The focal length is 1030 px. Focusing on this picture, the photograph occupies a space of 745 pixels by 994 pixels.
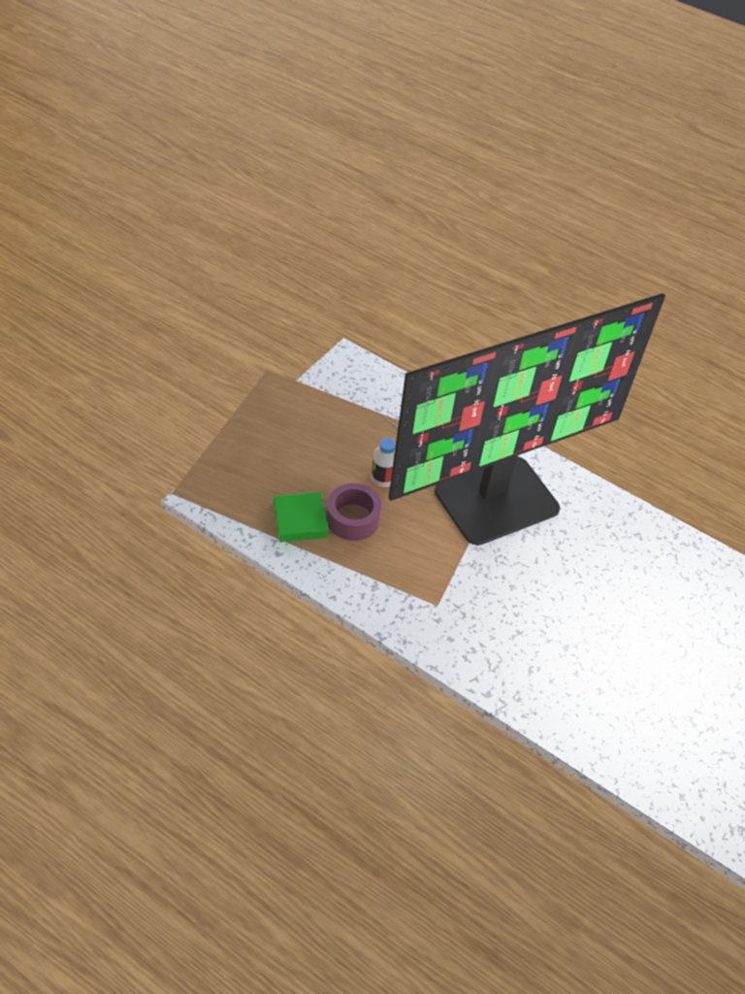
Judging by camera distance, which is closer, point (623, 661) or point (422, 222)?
point (623, 661)

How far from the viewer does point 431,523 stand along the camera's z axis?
2046 millimetres

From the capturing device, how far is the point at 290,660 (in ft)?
9.450

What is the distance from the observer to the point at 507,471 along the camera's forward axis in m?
2.040

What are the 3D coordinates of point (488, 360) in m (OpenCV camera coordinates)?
(0.194, -0.228, 1.720)

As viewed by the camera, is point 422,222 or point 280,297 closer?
point 280,297

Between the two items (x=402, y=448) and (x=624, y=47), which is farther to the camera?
(x=624, y=47)

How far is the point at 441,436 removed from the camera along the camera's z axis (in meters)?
1.822

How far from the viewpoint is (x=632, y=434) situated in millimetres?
3526

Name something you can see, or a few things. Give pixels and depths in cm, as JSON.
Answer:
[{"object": "box", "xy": [301, 516], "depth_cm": 200.2}, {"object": "bottle", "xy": [383, 463], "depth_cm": 204.0}]

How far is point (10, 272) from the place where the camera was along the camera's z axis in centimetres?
381.6

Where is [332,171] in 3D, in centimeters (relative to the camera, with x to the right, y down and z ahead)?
(-17.1, -138.3, 436.7)

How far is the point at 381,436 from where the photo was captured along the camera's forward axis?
218.4 centimetres

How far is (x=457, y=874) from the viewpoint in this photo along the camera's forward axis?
2.540 meters

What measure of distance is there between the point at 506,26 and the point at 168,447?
326.7cm

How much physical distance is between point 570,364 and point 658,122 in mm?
3459

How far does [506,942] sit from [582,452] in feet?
5.315

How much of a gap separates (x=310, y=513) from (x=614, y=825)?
50.17 inches
